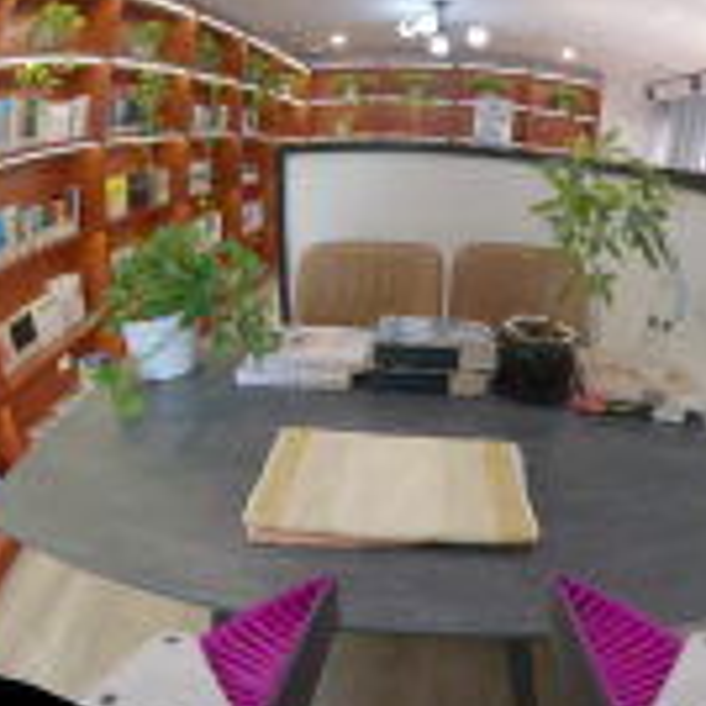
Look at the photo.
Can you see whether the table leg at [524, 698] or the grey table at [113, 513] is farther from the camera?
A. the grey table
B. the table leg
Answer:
B
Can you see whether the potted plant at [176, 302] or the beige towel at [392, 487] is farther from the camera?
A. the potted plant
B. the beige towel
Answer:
A
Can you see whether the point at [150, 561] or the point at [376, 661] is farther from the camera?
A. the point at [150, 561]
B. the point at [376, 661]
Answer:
B
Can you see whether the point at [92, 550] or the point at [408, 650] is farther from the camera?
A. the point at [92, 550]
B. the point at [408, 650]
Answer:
B
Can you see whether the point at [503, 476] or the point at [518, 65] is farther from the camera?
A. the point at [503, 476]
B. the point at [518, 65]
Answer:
B
